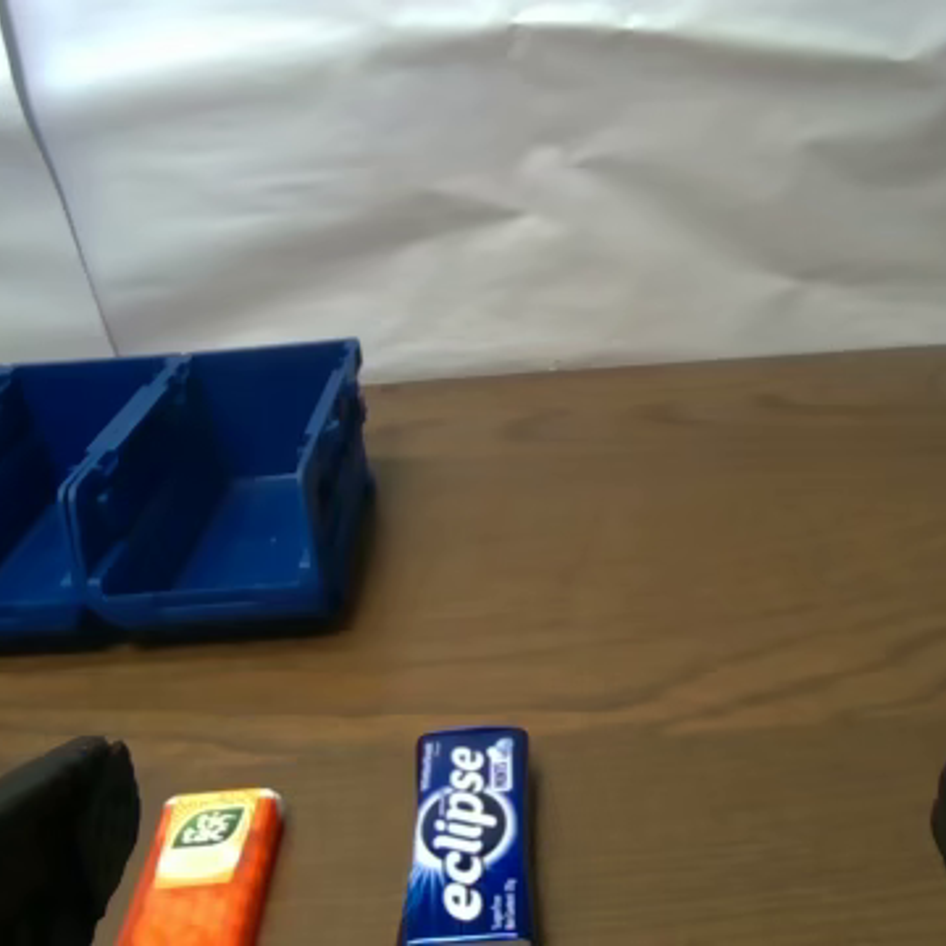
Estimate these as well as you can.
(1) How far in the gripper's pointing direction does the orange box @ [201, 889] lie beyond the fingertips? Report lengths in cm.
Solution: ~9.4 cm
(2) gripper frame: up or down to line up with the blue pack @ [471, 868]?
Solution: Down
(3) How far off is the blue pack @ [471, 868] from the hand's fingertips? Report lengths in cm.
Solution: ~17.6 cm
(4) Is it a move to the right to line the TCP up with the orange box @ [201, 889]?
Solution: No
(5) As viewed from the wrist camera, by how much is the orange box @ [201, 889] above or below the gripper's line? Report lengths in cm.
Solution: Down 15.8 cm
